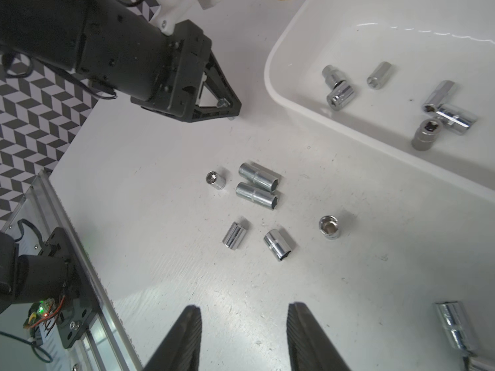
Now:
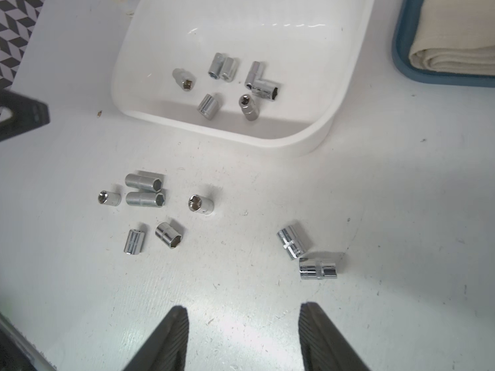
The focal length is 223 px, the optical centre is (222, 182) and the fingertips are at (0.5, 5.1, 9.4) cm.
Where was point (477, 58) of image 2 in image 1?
out of view
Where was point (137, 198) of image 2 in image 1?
[250, 192]
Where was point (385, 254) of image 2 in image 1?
out of view
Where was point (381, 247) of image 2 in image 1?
out of view
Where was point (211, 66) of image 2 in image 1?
[373, 72]
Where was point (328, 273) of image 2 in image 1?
out of view
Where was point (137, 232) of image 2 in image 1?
[240, 227]
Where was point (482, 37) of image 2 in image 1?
out of view
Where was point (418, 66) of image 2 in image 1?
out of view
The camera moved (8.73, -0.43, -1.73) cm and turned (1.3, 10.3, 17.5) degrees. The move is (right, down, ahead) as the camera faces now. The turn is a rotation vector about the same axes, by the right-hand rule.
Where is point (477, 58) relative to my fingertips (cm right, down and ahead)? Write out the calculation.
Match in image 1: out of view, so can't triangulate
Estimated depth ~ 16.1 cm
Right of the camera ~ 18.4 cm
Down from the camera ~ -8.5 cm
Offset = (right, down, depth) - fingertips = (18.4, -8.5, 16.1) - (0.5, 5.1, 9.4) = (17.9, -13.6, 6.7) cm
Between the fingers? no
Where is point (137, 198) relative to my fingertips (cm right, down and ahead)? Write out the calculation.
Match in image 1: (250, 192)
Lens distortion: small
Without the rotation = (250, 192) rotated by (-1.3, -10.3, -17.5) degrees = (213, 194)
Shift in x = 213 - 137 = 76 px
Pixels from centre = 213 - 222 = -9 px
Depth = (focal length * move right - pixels from centre * move ahead) / shift = (223 * 8.73 - (-9) * (-1.73)) / 76 = (1946.79 - 15.57) / 76 = 1931.22 / 76 = 25.4 cm
Right of the camera ~ -9.8 cm
Down from the camera ~ 1.7 cm
Offset = (right, down, depth) - fingertips = (-9.8, 1.7, 25.4) - (0.5, 5.1, 9.4) = (-10.3, -3.4, 16.0) cm
Between the fingers? no
